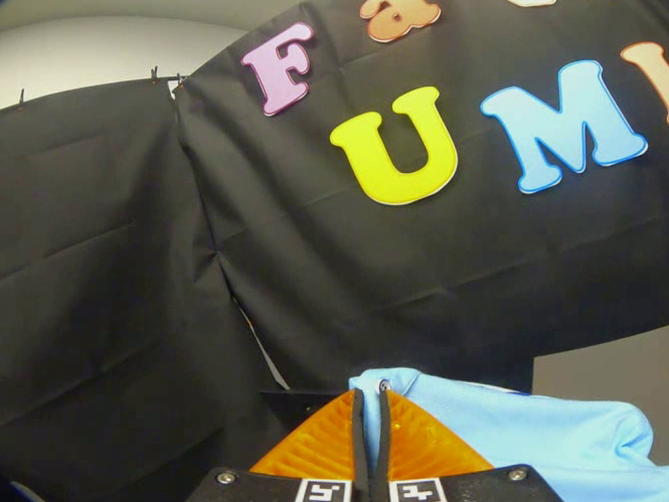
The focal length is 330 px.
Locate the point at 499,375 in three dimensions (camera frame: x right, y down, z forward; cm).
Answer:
(46.3, 41.5, 79.8)

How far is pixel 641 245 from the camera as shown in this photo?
1.775 feet

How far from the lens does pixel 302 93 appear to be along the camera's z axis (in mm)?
876

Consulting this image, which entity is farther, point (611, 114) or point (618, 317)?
point (618, 317)

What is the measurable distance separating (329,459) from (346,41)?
1059mm

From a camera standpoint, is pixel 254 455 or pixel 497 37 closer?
pixel 497 37

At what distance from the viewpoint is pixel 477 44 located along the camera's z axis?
0.634 meters

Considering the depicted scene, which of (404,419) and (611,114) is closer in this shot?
(404,419)

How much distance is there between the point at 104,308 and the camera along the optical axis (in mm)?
706

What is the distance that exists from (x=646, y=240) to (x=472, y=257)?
476mm

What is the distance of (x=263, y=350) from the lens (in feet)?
3.139

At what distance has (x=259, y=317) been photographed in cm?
94.7

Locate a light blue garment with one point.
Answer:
(560, 454)

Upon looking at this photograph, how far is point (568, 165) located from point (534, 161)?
0.088m

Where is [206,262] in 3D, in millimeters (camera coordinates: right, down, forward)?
(-387, 36, 944)

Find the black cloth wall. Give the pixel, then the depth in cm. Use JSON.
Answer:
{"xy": [430, 263], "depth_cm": 82.7}

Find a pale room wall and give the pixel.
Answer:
[77, 61]

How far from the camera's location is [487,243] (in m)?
0.754

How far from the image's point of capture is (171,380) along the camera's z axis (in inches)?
30.04

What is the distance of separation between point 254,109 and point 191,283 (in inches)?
25.09
